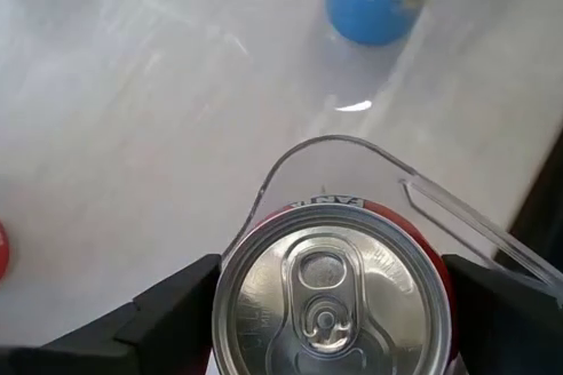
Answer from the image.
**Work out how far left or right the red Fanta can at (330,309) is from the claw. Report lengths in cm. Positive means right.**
-0.4

